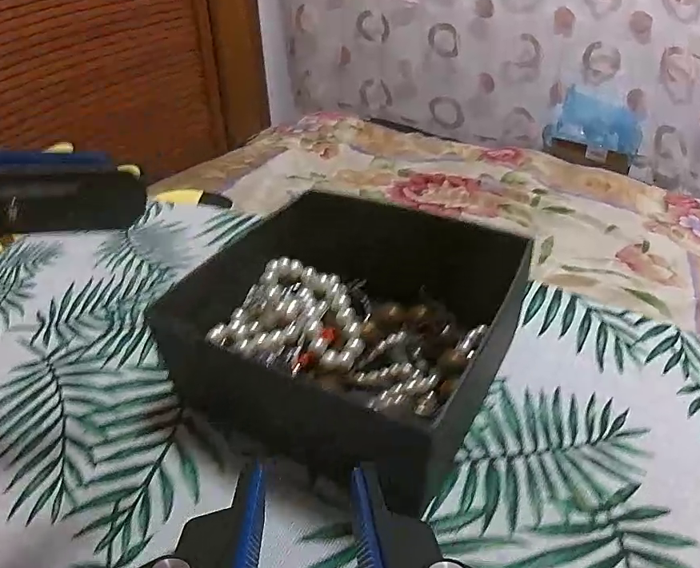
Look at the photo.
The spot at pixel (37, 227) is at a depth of 0.108 m.
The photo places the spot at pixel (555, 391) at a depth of 0.218 m.
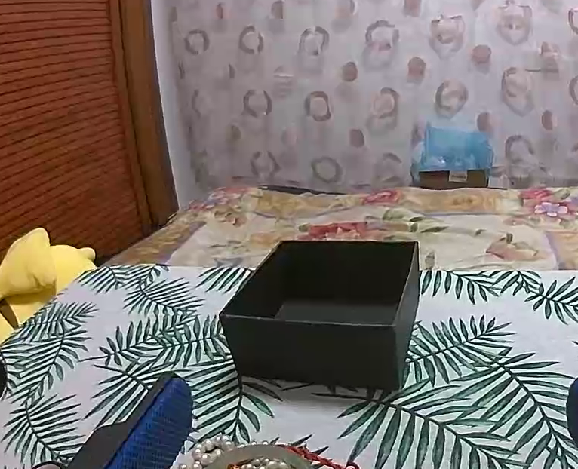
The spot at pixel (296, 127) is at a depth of 2.282 m.
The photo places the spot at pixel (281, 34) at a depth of 2.132 m.
